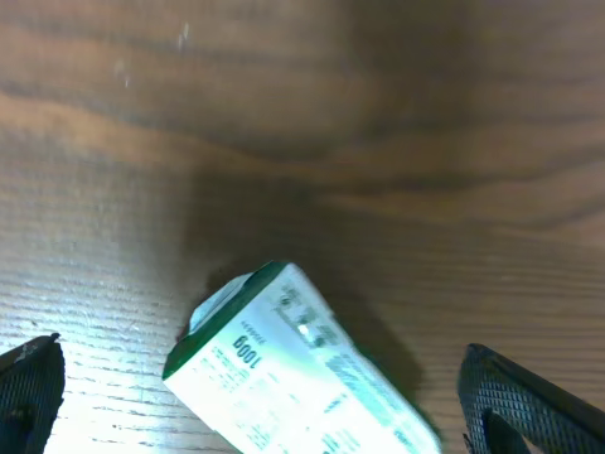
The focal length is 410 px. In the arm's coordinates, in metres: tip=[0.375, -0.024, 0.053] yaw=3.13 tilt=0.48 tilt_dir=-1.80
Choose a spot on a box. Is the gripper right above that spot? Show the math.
Box: pixel (269, 372)
Spot straight below the gripper: (242, 337)
Offset right in the picture: about 0.009 m
Offset up in the picture: about -0.012 m
Picture right, in the arm's axes = (cos(yaw), sin(yaw)) = (cos(3.13), sin(3.13)) = (-1.000, 0.012)
Picture up, in the arm's axes = (-sin(yaw), cos(yaw)) = (-0.012, -1.000)
Move = offset right * picture right + offset up * picture up = 0.009 * (-1.000, 0.012) + (-0.012) * (-0.012, -1.000) = (-0.009, 0.012) m
New position = tip + move = (0.375, -0.024) + (-0.009, 0.012) = (0.366, -0.012) m
Distance to move = sqrt((-0.009)^2 + 0.012^2) = 0.015 m
Lined up (within 0.02 m)? 0.015 < 0.02, so yes
